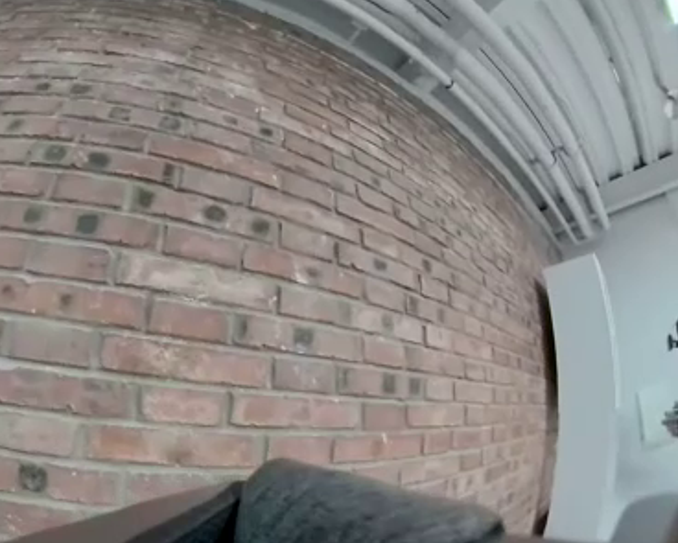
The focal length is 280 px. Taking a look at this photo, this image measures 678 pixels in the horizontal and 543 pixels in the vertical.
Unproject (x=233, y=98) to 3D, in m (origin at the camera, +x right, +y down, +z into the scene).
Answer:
(-0.198, -0.386, 0.559)

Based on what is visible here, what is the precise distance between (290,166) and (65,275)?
44.7cm

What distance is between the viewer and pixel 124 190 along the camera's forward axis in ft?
1.122

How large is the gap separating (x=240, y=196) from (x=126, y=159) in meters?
0.198

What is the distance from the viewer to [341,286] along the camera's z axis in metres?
0.524

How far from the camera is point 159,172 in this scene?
38.9 cm

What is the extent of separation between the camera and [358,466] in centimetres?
41.4

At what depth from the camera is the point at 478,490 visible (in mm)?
629

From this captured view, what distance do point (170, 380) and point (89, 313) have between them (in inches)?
5.46

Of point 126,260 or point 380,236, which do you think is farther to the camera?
point 380,236

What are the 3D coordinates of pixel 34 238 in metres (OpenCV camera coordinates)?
(-0.387, -0.077, 0.236)

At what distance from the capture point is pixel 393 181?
781mm

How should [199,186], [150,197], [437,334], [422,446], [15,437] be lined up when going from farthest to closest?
[437,334], [422,446], [199,186], [150,197], [15,437]

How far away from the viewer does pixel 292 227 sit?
504mm

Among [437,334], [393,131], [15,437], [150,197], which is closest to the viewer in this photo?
[15,437]

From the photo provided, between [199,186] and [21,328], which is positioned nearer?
[21,328]

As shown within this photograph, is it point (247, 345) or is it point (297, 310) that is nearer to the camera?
point (247, 345)

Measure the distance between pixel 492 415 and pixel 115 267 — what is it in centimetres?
98.3

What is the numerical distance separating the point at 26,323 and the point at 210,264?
10.51 inches

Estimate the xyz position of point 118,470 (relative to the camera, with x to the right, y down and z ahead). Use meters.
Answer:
(-0.249, 0.228, 0.200)

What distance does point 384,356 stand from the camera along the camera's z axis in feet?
1.747

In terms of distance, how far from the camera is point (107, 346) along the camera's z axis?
0.251 metres

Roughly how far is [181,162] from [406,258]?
1.663ft
